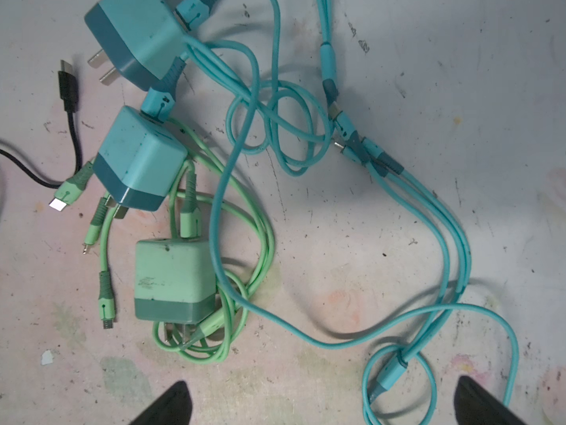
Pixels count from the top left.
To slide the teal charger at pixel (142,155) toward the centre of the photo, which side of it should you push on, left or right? Left.
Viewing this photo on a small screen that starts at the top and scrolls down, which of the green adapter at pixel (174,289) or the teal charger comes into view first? The teal charger.
